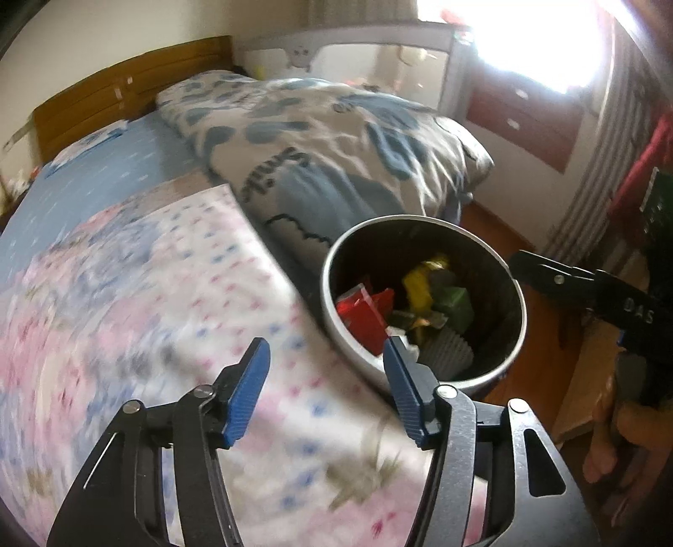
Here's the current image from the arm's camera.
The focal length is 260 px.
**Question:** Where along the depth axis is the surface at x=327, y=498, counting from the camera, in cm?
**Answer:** It's about 11.5 cm away.

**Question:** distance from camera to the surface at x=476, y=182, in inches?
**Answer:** Roughly 20.3 in.

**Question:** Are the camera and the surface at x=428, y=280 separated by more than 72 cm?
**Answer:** no

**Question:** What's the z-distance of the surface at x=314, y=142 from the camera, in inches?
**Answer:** That's 16.9 in.

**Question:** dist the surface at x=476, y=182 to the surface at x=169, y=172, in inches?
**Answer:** About 32.2 in.

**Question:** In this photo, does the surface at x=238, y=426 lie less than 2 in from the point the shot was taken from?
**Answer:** no

